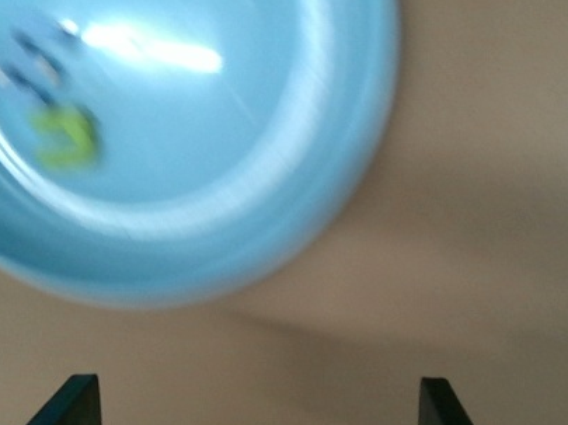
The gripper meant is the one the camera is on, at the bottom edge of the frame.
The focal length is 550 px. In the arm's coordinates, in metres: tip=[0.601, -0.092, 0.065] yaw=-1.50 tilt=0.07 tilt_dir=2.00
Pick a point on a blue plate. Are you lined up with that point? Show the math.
Blue plate: pixel (125, 62)
Spot straight below the gripper: (280, 330)
Gap right in the picture ≈ -0.057 m
Gap up in the picture ≈ 0.112 m
Picture right, in the arm's axes = (cos(yaw), sin(yaw)) = (cos(-1.50), sin(-1.50)) = (0.071, -0.997)
Picture up, in the arm's axes = (-sin(yaw), cos(yaw)) = (0.997, 0.071)
Move = gap right × picture right + gap up × picture up = -0.057 × (0.071, -0.997) + 0.112 × (0.997, 0.071) = (0.108, 0.065) m
Goal = tip + move = (0.601, -0.092) + (0.108, 0.065) = (0.709, -0.027) m
Distance to move = √(0.108² + 0.065²) = 0.126 m
Lined up (within 0.02 m)? 0.126 ≥ 0.02, so no
